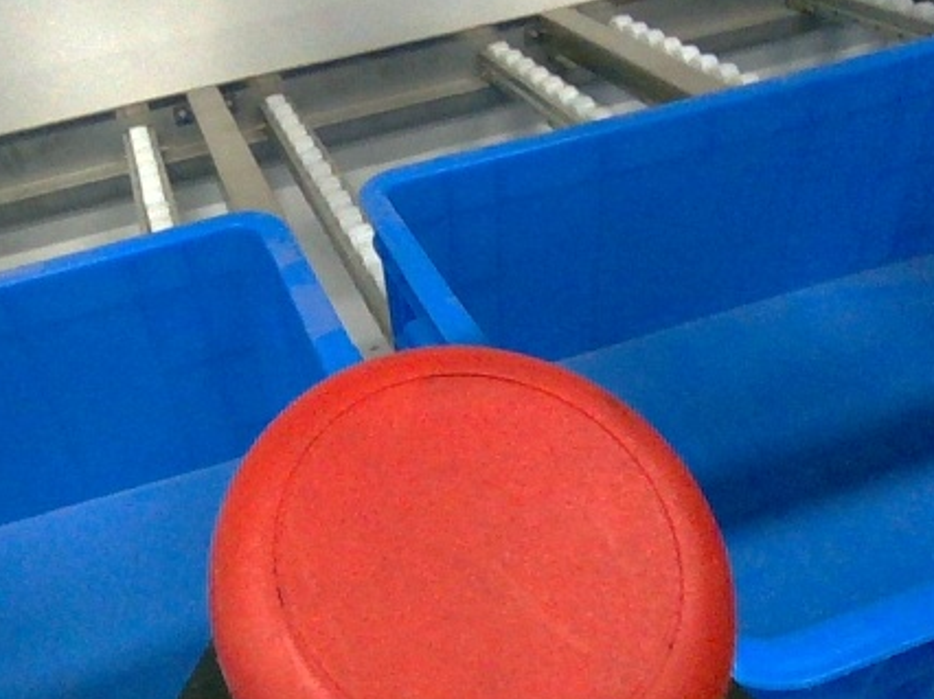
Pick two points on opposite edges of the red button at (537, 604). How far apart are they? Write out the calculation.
Actual span: about 3.7 cm
Endpoints: (211, 604), (735, 604)
Span in pixels = 735 - 211 = 524 px
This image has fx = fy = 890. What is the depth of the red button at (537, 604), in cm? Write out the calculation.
Distance from the camera = focal length * actual span / span in pixels = 890 * 3.7 / 524 = 6.3 cm
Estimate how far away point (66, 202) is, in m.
1.036
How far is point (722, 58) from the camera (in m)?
1.158
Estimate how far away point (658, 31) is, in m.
1.054
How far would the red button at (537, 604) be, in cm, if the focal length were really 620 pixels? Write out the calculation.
Distance from the camera = focal length * actual span / span in pixels = 620 * 3.7 / 524 = 4.4 cm
